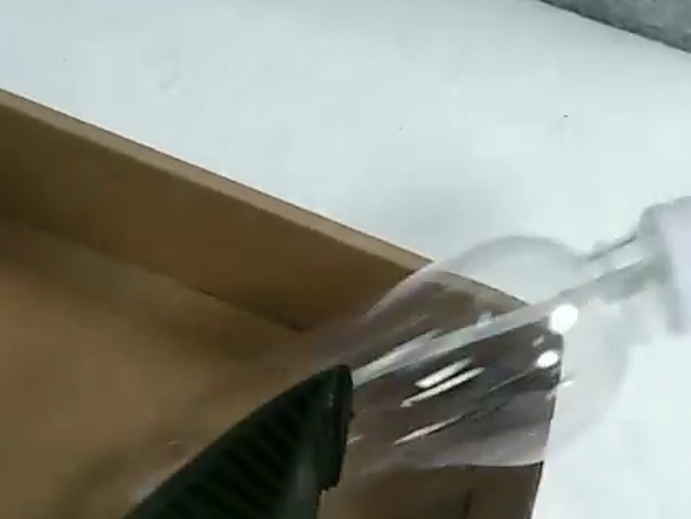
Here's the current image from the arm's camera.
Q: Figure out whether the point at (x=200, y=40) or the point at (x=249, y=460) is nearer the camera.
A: the point at (x=249, y=460)
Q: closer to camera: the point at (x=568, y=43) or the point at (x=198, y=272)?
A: the point at (x=198, y=272)
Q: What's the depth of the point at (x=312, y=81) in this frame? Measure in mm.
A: approx. 272 mm
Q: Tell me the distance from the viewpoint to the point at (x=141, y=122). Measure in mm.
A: approx. 251 mm
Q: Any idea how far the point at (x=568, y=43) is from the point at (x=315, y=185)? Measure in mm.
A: approx. 132 mm
